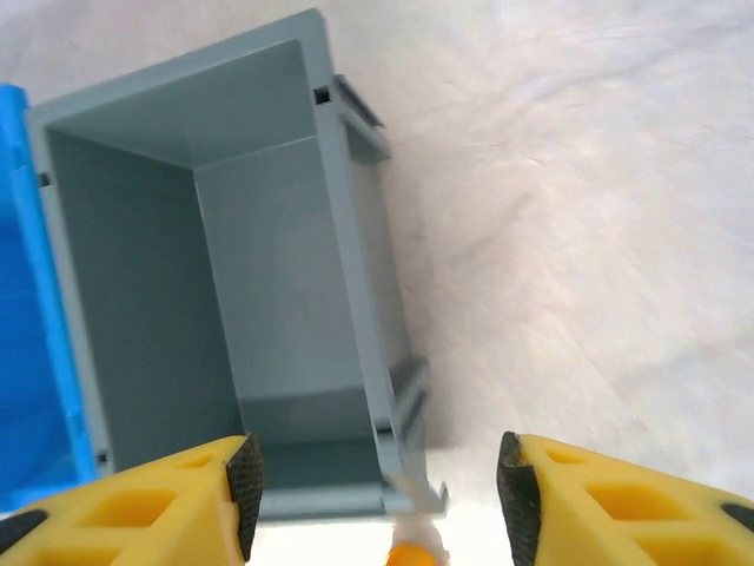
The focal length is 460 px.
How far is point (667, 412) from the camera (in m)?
0.266
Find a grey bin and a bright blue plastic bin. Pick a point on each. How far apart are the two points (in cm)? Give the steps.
Grey bin: pixel (216, 209), depth ≈ 32.2 cm
Bright blue plastic bin: pixel (45, 451), depth ≈ 34.3 cm
Offset across the image ≈ 22.3 cm
Depth offset = 34.3 - 32.2 = 2.1 cm
Distance = √(offset across the image² + depth offset²) = √(22.3² + 2.1²) = 22.4 cm
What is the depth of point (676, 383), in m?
0.263
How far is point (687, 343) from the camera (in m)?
0.260
